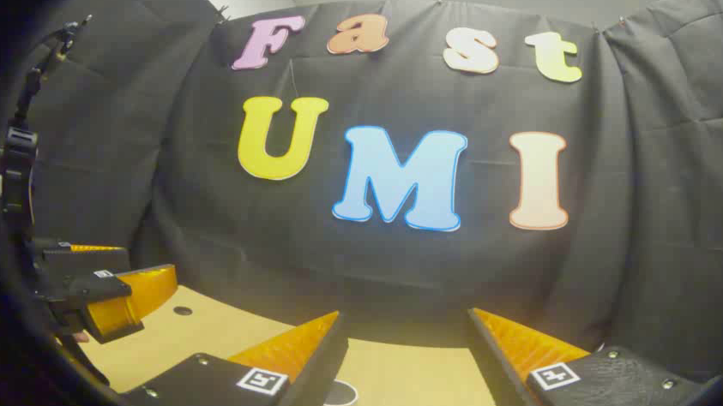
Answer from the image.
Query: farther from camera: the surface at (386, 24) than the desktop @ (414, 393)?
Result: yes
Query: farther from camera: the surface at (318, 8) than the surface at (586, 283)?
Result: yes
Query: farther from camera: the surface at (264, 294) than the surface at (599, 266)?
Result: yes
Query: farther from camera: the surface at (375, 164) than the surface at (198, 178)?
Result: no
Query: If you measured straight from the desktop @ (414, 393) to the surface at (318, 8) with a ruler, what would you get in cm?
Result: 158.8 cm
